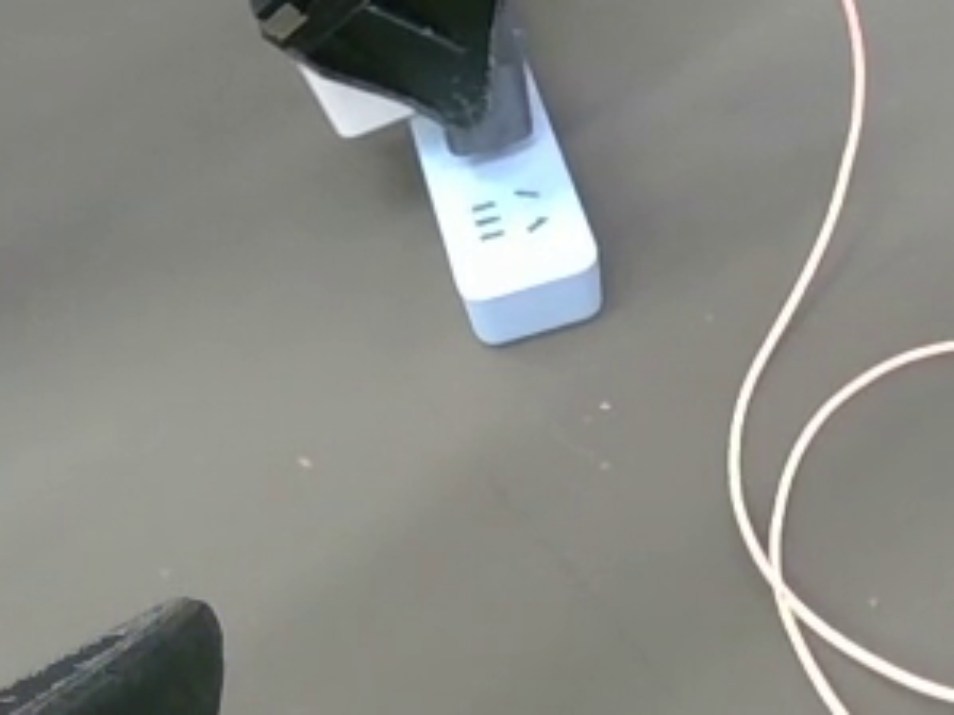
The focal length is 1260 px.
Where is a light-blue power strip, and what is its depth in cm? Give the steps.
Pixel: (515, 228)
Edge pixels: (442, 235), (575, 191)
Span in pixels = √((575 − 442)² + (235 − 191)²) = 140 px
Actual span ≈ 4.4 cm
Distance = focal length × actual span / span in pixels = 1260 × 4.4 / 140 = 39.6 cm
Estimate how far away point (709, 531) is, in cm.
35.5
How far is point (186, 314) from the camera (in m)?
0.415
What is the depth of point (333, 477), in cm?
37.6
